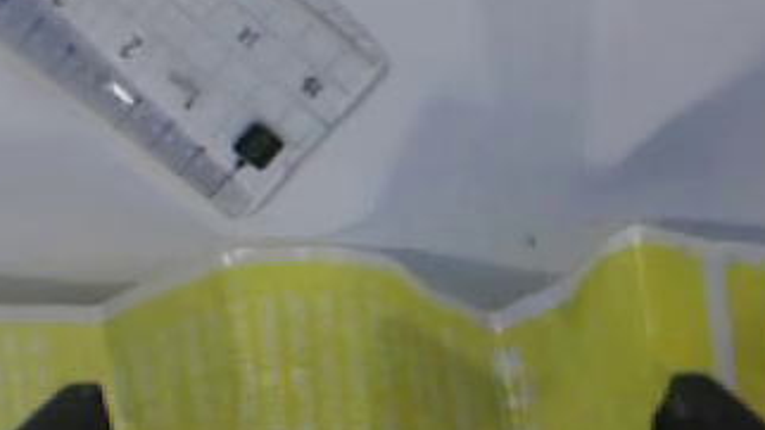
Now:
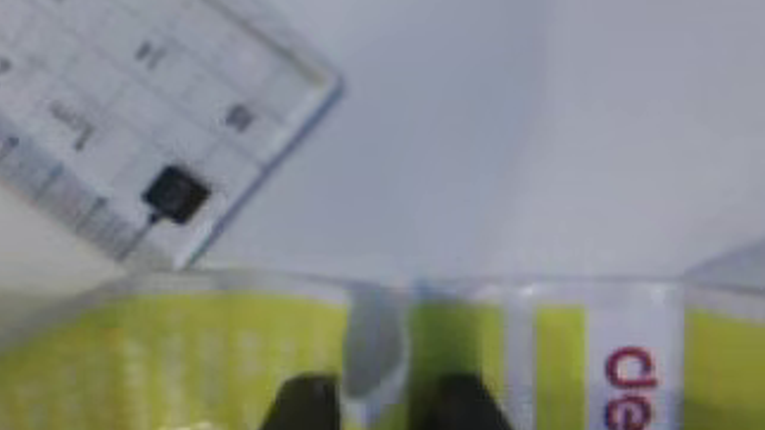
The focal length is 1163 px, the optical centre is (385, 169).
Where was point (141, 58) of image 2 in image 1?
[241, 39]
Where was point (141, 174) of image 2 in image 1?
[233, 129]
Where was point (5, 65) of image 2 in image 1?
[138, 41]
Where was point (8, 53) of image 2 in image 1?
[140, 32]
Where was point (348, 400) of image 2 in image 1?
moved
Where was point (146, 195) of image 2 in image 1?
[235, 146]
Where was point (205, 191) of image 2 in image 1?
[280, 143]
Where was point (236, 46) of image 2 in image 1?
[312, 33]
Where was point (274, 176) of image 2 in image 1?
[334, 134]
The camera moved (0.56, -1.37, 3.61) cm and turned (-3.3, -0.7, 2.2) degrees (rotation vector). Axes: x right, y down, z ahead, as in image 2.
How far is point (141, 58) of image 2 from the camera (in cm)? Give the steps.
In image 1: (241, 39)
Lens distortion: small
With the camera's turn undone = (241, 39) rotated by (3.3, 0.7, -2.2) degrees = (248, -24)
Shift in x = 248 − 141 = 107 px
Pixels from centre = 248 − 385 = -137 px
Depth = (focal length × move right − pixels from centre × move ahead) / shift = (1163 × 0.56 − (-137) × 3.61) / 107 = (651.28 − (-494.57)) / 107 = 1145.85 / 107 = 10.7 cm
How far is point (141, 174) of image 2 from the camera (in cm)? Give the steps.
In image 1: (233, 129)
Lens distortion: small
With the camera's turn undone = (233, 129) rotated by (3.3, 0.7, -2.2) degrees = (244, 67)
Shift in y = 67 − 174 = -107 px
Pixels from centre = 67 − 169 = -102 px
Depth = (focal length × move down − pixels from centre × move ahead) / shift = (1163 × (-1.37) − (-102) × 3.61) / (-107) = (-1593.31 − (-368.22)) / (-107) = -1225.09 / (-107) = 11.4 cm
